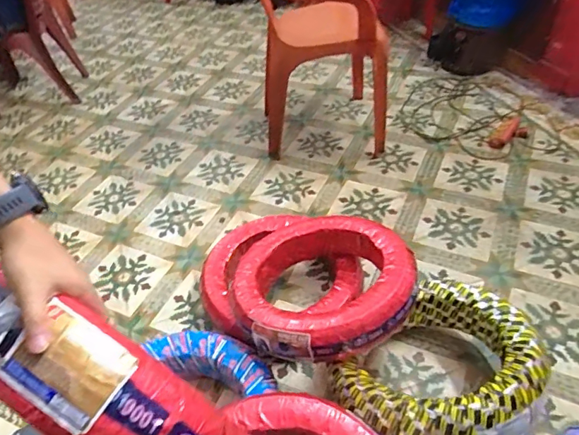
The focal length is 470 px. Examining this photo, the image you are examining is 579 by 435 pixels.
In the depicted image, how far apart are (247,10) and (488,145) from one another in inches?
64.18

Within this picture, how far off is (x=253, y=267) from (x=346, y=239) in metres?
0.24

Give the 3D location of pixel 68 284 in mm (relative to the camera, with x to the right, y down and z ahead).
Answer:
(-202, 62, 420)

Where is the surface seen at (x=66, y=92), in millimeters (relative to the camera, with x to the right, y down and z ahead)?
(-1025, -574, 2103)

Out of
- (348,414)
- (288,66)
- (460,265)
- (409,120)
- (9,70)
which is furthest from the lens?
(9,70)

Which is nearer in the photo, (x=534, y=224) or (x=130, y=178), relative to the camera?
(x=534, y=224)

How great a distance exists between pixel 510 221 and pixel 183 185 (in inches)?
42.05

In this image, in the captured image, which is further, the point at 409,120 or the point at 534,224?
the point at 409,120

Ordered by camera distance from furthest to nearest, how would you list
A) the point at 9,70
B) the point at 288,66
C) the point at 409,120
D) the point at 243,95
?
the point at 9,70
the point at 243,95
the point at 409,120
the point at 288,66

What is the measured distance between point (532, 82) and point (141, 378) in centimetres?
199.7

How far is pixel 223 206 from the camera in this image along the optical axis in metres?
1.54

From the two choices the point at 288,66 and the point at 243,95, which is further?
the point at 243,95

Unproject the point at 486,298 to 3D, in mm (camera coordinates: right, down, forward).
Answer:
(423, 174, 1020)

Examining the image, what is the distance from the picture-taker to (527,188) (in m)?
1.49

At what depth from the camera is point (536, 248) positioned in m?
1.33

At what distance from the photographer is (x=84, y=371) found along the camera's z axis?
1.232ft

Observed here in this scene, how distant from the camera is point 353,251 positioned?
1153 mm

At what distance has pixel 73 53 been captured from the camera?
226.2 centimetres

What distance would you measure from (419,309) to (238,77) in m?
1.48

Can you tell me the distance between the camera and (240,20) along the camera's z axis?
2627mm

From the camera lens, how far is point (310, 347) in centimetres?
90.5

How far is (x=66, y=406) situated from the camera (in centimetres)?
36.4

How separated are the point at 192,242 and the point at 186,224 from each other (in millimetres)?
92
